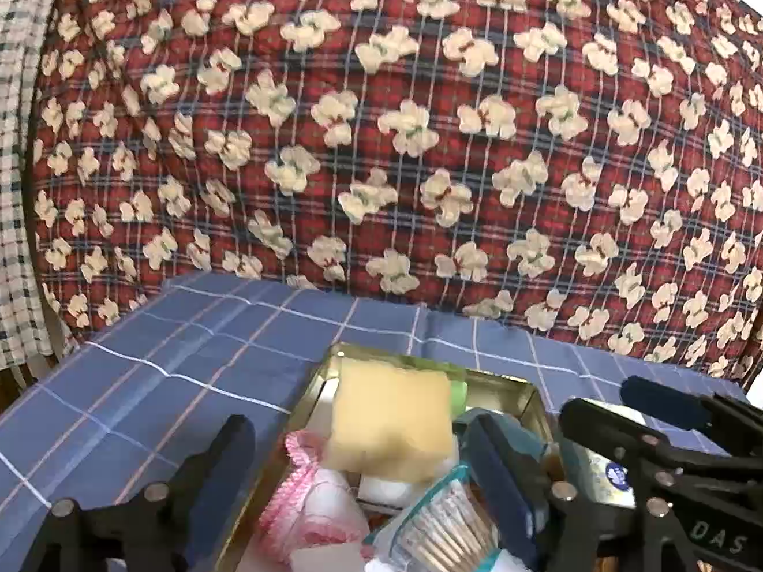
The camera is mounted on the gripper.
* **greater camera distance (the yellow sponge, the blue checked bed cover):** The blue checked bed cover
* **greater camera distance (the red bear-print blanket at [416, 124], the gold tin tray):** The red bear-print blanket
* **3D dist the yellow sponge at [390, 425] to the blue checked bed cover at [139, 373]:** 27.3 centimeters
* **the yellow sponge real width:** 6.3 centimeters
